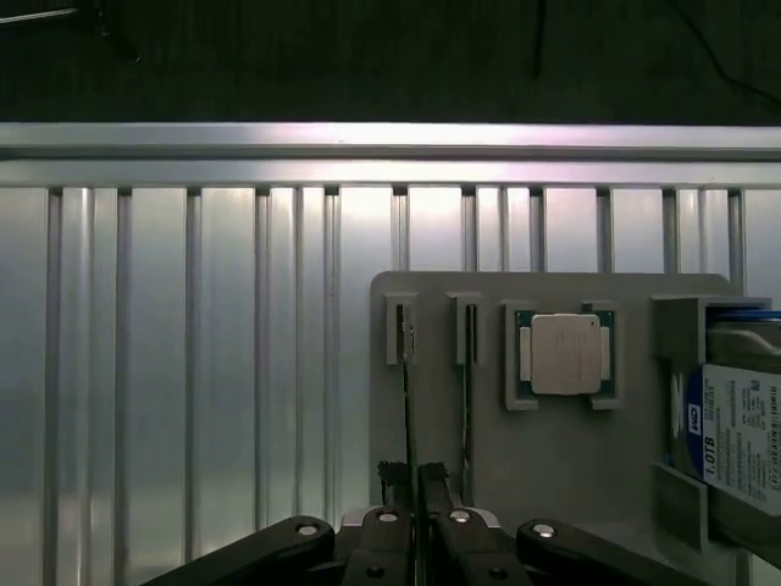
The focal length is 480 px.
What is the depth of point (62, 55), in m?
1.111
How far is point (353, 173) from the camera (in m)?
0.279
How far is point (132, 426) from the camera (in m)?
0.270
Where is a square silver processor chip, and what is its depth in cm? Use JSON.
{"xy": [565, 338], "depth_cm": 25.8}
